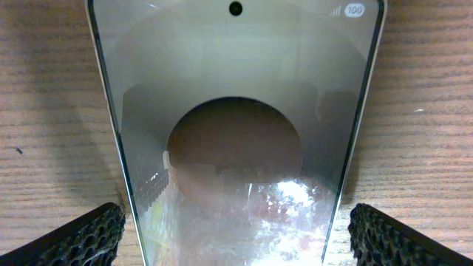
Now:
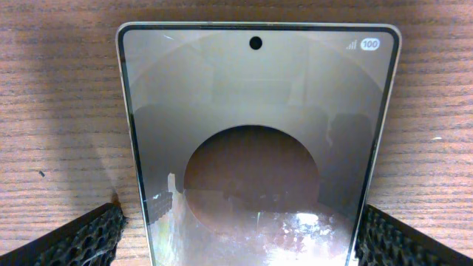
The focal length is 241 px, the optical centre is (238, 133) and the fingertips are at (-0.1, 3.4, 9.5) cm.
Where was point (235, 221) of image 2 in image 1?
[219, 195]
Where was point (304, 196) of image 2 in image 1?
[288, 168]
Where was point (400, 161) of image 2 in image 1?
[383, 133]
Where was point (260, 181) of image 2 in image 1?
[244, 154]
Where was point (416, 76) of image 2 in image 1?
[401, 46]
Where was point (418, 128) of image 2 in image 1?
[401, 100]
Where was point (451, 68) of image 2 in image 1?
[436, 38]
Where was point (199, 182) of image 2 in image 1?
[182, 156]
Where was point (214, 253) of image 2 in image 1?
[203, 227]
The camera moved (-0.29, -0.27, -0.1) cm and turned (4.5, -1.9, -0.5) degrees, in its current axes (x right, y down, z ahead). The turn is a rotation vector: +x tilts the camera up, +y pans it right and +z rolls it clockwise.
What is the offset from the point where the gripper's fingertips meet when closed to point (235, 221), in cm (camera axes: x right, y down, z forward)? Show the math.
Match in image 1: (219, 195)
Lens distortion: small
Corrected for the turn = (219, 195) rotated by (-4.5, 1.9, 0.5) degrees = (226, 215)
Parallax in x = 226 - 235 = -9 px, too small to triangulate
Estimated depth ≈ 9.0 cm
Right of the camera = (x - centre x) × depth / focal length = (235 - 238) × 9.0 / 241 = -0.1 cm
Down from the camera = (y - centre y) × depth / focal length = (221 - 133) × 9.0 / 241 = 3.3 cm
Offset = (right, down, depth) - fingertips = (-0.1, 3.3, 9.0) - (-0.1, 3.4, 9.5) = (0.0, -0.1, -0.5) cm
Would the fingertips close on that exact spot? yes
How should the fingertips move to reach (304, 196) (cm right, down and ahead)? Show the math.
Match in image 1: (288, 168)
Lens distortion: small
Corrected for the turn = (288, 168) rotated by (-4.5, 1.9, 0.5) degrees = (297, 188)
Parallax in y = 188 - 196 = -8 px, too small to triangulate
Estimated depth ≈ 8.6 cm
Right of the camera = (x - centre x) × depth / focal length = (304 - 238) × 8.6 / 241 = 2.4 cm
Down from the camera = (y - centre y) × depth / focal length = (196 - 133) × 8.6 / 241 = 2.2 cm
Offset = (right, down, depth) - fingertips = (2.4, 2.2, 8.6) - (-0.1, 3.4, 9.5) = (2.5, -1.2, -0.9) cm
Would the fingertips close on that exact spot? maybe
